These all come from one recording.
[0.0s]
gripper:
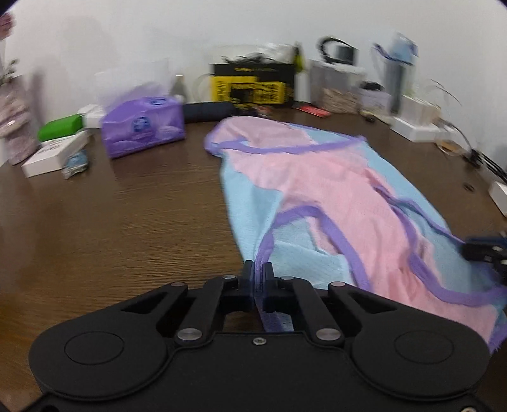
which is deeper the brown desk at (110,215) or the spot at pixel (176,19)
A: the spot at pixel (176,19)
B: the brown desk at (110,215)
A
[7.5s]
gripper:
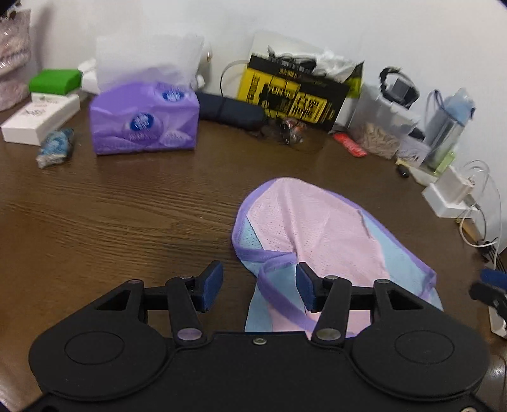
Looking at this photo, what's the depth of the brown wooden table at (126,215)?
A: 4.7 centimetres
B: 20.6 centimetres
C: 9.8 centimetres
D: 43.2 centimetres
B
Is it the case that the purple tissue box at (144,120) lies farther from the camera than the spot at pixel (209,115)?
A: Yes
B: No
B
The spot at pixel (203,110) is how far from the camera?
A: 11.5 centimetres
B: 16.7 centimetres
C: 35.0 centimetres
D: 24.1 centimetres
C
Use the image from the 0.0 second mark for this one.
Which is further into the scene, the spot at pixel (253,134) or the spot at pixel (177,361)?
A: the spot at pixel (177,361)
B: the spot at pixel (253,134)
B
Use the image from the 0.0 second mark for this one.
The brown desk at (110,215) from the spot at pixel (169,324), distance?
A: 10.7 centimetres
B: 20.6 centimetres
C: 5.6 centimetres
B
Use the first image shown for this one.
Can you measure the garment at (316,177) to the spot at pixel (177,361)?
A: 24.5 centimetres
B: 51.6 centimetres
A
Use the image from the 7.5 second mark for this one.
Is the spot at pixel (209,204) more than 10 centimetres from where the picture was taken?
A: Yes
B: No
A
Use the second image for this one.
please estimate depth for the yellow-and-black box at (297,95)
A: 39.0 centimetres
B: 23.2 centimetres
A
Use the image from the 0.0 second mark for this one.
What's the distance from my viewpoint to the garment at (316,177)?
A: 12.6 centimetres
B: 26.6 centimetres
B
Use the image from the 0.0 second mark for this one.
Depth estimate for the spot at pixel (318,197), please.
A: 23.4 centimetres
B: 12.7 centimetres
A
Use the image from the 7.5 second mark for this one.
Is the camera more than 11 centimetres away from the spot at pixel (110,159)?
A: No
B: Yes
B
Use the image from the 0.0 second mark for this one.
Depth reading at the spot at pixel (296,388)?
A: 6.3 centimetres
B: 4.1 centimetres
B
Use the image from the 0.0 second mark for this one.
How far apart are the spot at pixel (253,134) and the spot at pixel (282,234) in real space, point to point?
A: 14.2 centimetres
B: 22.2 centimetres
B
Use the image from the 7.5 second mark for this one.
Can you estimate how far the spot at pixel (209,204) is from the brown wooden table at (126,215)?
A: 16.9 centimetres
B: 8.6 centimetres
B
